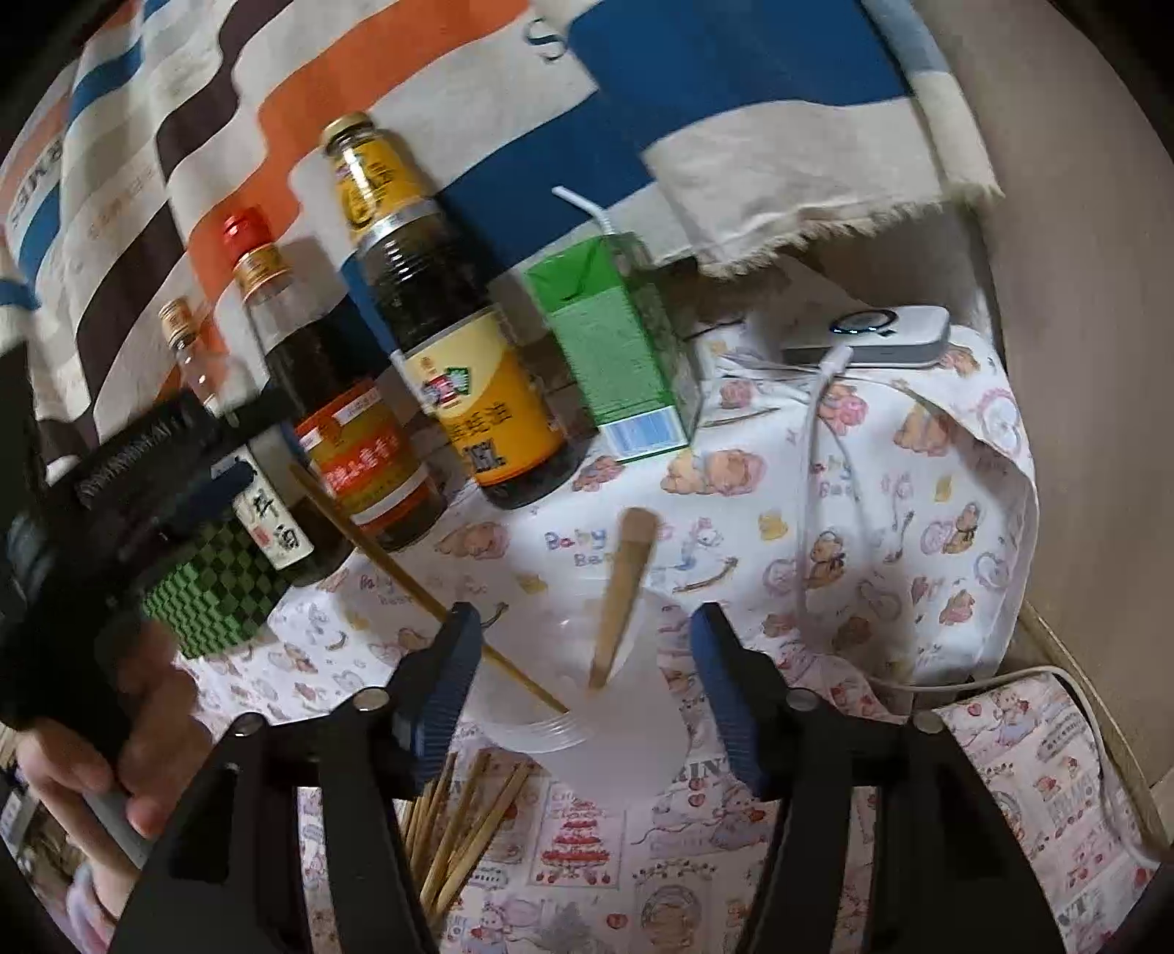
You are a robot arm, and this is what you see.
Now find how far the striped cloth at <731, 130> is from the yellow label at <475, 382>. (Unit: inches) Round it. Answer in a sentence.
The segment joining the yellow label at <475, 382> and the striped cloth at <731, 130> has a length of 6 in.
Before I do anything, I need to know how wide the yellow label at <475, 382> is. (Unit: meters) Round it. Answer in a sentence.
From the image, the width of the yellow label at <475, 382> is estimated at 0.05 m.
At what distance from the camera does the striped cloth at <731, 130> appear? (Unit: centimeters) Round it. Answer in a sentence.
Relative to the camera, the striped cloth at <731, 130> sits at a depth of 11 cm.
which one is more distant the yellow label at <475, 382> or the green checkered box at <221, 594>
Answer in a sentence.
Given the yellow label at <475, 382> and the green checkered box at <221, 594>, the farther one from the lens is the green checkered box.
